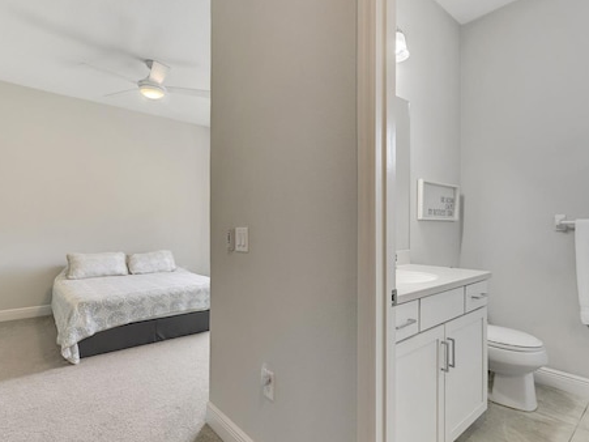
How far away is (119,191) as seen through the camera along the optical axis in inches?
182

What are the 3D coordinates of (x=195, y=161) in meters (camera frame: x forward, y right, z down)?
(5.27, -1.54, -0.93)

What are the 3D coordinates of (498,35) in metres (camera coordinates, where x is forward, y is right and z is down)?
(2.47, 1.62, -1.46)

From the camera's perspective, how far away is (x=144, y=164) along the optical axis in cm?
483

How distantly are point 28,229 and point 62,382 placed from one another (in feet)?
8.04

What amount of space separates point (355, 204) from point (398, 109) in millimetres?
1365

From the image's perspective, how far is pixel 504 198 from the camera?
7.89 feet

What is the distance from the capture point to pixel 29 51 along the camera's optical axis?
3.20 metres

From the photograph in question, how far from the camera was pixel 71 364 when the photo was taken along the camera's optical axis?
2.71 metres

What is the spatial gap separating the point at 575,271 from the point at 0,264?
553 centimetres

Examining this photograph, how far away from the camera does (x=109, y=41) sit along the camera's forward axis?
298cm

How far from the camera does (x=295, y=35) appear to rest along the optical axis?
4.05 feet

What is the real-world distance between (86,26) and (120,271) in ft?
8.71

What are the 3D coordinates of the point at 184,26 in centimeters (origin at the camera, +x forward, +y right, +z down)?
(271, -87, -156)

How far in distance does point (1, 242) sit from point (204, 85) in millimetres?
2902

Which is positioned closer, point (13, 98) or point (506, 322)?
point (506, 322)

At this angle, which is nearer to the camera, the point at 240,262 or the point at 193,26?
the point at 240,262

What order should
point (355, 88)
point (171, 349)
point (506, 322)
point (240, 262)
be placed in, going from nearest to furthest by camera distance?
point (355, 88) < point (240, 262) < point (506, 322) < point (171, 349)

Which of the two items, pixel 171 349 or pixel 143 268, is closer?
pixel 171 349

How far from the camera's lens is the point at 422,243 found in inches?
89.9

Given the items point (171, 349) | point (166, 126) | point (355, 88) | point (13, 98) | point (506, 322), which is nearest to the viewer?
point (355, 88)

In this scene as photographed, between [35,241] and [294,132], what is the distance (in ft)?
13.9

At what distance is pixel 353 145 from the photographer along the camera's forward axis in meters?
1.00
